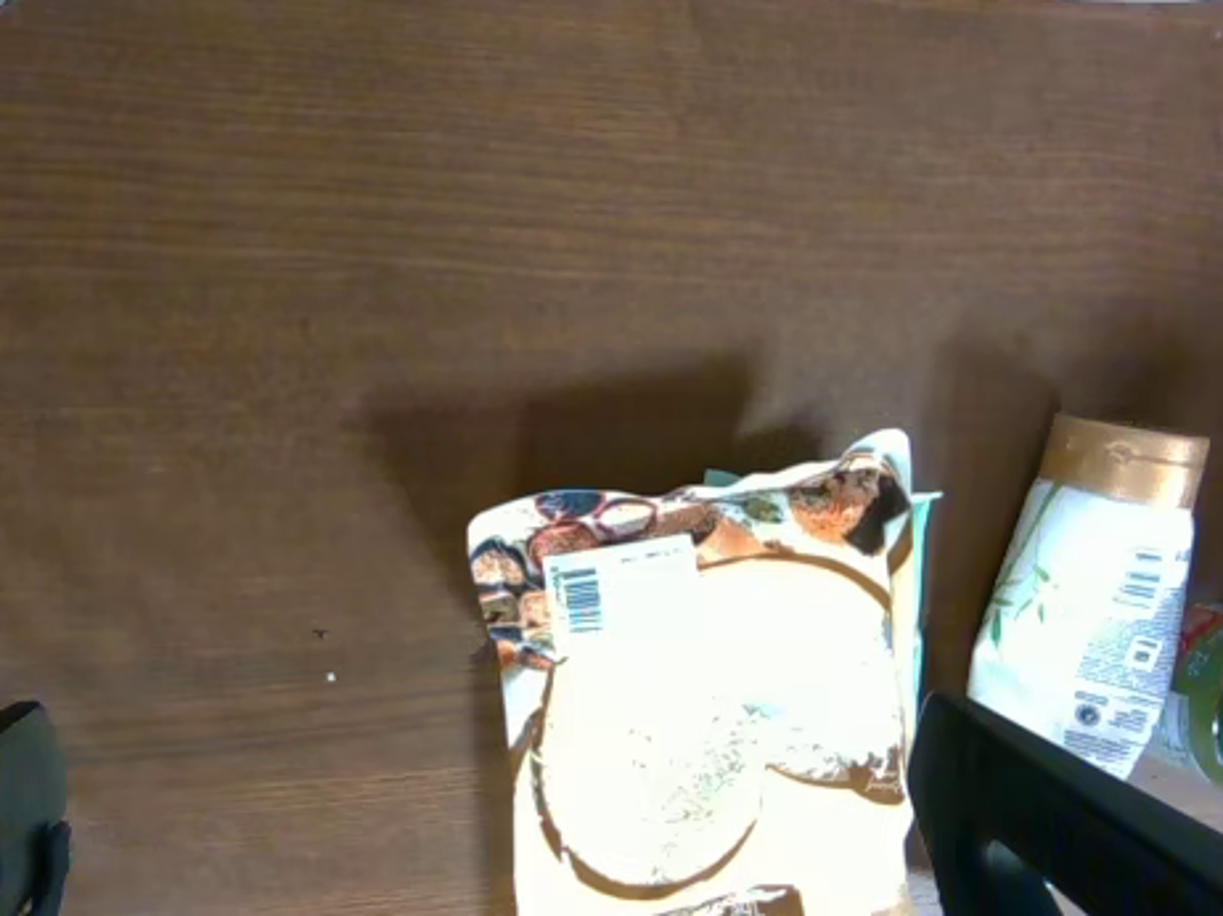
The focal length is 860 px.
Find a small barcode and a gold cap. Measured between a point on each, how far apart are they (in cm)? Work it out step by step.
Small barcode: at (581, 586), depth ≈ 27.9 cm
Gold cap: at (1115, 461), depth ≈ 30.6 cm
Difference in the image plane ≈ 19.9 cm
Depth difference = 30.6 - 27.9 = 2.7 cm
Total distance = √(difference in the image plane² + depth difference²) = √(19.9² + 2.7²) = 20.1 cm
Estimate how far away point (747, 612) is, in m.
0.28
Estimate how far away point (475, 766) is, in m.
0.32
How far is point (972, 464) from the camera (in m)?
0.35
